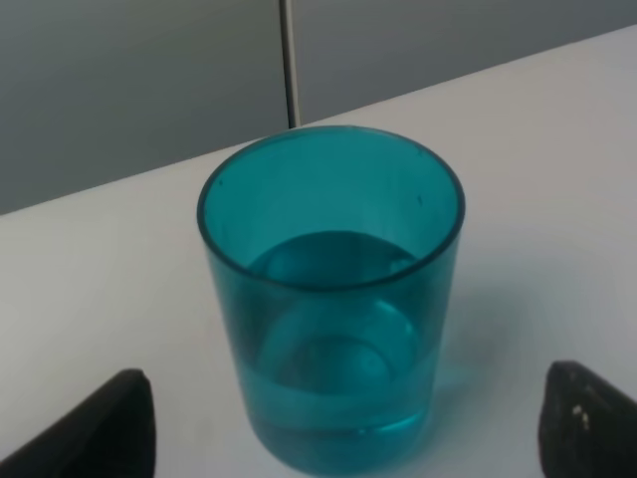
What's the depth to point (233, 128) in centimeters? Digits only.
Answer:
48.6
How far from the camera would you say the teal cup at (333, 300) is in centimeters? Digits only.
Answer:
14.4
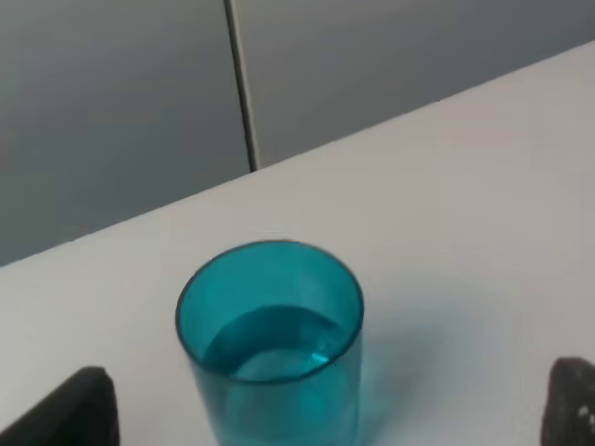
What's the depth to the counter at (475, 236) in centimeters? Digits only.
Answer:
40.1
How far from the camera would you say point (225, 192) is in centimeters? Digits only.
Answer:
44.0
